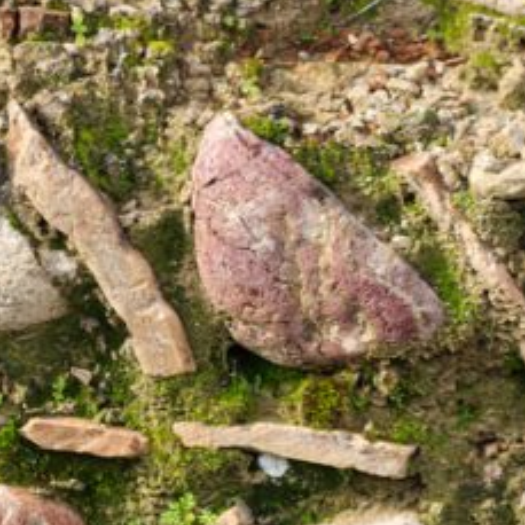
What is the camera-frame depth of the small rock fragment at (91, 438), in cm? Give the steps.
Edge pixels: (19, 430), (147, 445)
True size parallel to the image plane ≈ 34.7 cm
Size in the image = √((147 − 19)² + (445 − 430)²) = 129 px
Focal length ≈ 1370 px
Distance = focal length × true size / size in the image = 1370 × 34.7 / 129 = 368.5 cm
